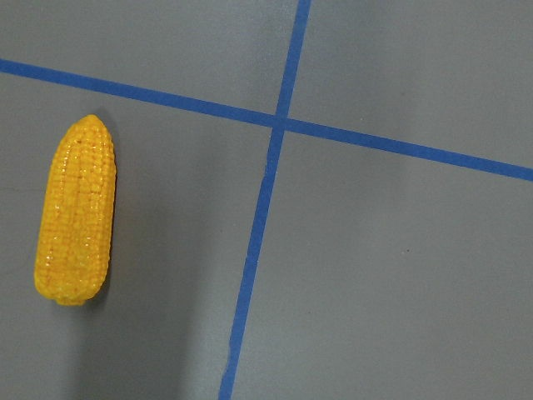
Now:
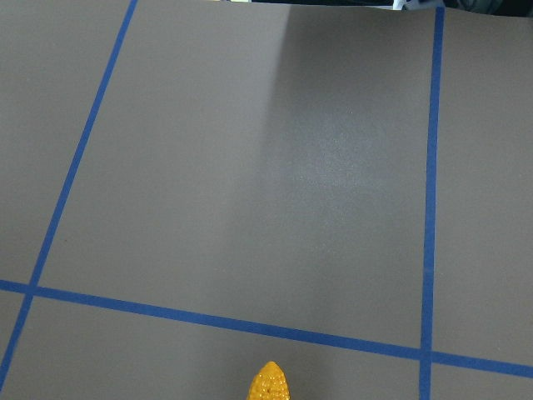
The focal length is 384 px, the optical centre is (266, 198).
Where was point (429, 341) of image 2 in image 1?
[286, 108]
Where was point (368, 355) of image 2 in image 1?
[215, 119]
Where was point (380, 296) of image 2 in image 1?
[237, 53]
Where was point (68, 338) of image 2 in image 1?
out of view
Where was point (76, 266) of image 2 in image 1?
out of view
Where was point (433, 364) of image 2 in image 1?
[286, 132]
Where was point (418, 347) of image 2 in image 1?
[273, 113]
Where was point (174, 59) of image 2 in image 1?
out of view
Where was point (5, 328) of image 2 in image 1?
out of view
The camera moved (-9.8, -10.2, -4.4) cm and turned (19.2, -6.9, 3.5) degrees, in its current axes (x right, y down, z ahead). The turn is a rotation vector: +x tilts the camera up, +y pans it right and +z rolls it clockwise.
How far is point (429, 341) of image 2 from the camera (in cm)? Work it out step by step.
Match in image 1: (286, 108)
Lens distortion: small
Corrected for the turn = (286, 108) rotated by (-19.2, 6.9, -3.5) degrees = (331, 236)
Shift in y = 236 - 341 = -105 px
Pixels from centre = 236 - 198 = 38 px
Depth = (focal length * move down - pixels from centre * move ahead) / shift = (384 * (-10.2) - 38 * (-4.4)) / (-105) = (-3916.8 - (-167.2)) / (-105) = -3749.6 / (-105) = 35.7 cm
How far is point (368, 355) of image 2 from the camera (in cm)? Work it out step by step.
Match in image 1: (215, 119)
Lens distortion: small
Corrected for the turn = (215, 119) rotated by (-19.2, 6.9, -3.5) degrees = (262, 251)
Shift in x = 262 - 368 = -106 px
Pixels from centre = 262 - 266 = -4 px
Depth = (focal length * move right - pixels from centre * move ahead) / shift = (384 * (-9.8) - (-4) * (-4.4)) / (-106) = (-3763.2 - 17.6) / (-106) = -3780.8 / (-106) = 35.7 cm
